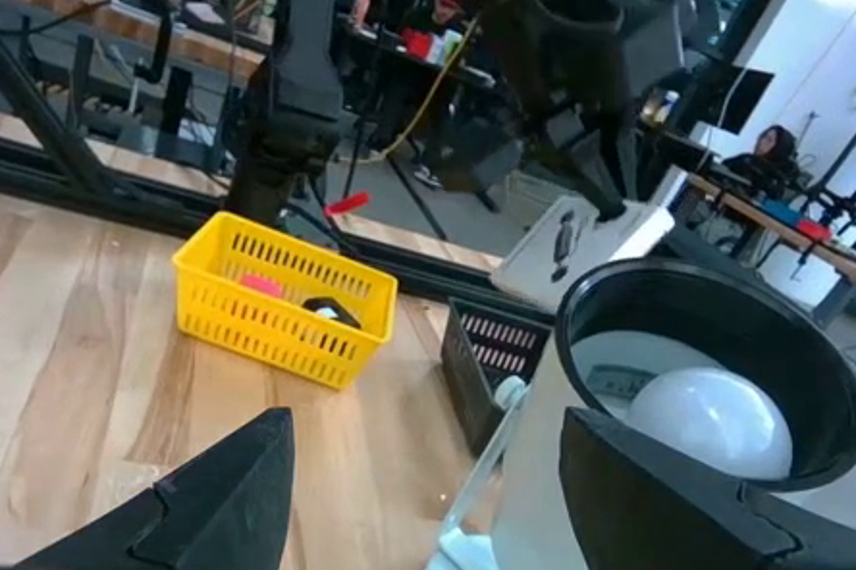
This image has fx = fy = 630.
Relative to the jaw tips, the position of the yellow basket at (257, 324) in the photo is higher.
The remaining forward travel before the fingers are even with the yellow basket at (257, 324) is 12in.
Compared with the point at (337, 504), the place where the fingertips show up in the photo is higher.
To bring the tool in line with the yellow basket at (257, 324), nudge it left.
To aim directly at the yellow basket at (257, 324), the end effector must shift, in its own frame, down.
